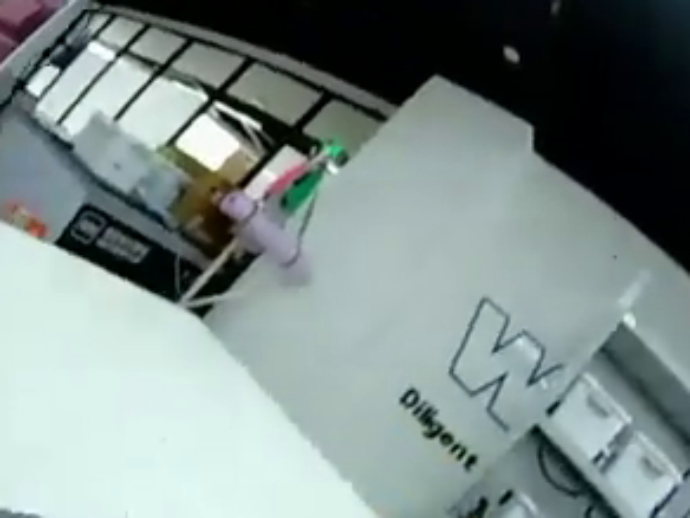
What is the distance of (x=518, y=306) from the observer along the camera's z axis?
2.633 meters

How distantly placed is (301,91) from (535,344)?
3089 millimetres

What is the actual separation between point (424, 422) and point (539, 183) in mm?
1566

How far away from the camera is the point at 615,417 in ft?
5.621

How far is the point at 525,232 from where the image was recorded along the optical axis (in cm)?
277.1

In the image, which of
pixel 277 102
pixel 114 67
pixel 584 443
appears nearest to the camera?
pixel 584 443

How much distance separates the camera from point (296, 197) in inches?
102.28

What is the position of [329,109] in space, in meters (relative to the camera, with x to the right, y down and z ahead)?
(-0.082, -1.324, 4.310)

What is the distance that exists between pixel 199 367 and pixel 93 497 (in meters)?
0.505

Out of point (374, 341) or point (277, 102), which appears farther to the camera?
point (277, 102)

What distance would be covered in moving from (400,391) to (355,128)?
7.807ft

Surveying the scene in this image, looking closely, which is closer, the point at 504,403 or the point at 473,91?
the point at 504,403

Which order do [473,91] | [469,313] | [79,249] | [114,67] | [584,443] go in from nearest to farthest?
[584,443] → [79,249] → [469,313] → [473,91] → [114,67]

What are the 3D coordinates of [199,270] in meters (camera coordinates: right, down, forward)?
(-0.827, 0.056, 2.800)

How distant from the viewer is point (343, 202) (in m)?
2.973

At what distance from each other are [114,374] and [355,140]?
12.467 feet

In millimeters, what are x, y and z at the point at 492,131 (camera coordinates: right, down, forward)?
(935, -826, 2983)

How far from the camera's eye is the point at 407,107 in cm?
313.0

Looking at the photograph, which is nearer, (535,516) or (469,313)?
(535,516)

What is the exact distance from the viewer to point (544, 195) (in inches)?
111.17

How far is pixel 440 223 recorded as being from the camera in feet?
9.389

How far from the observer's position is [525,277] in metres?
2.679

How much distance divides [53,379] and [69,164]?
83.65 inches
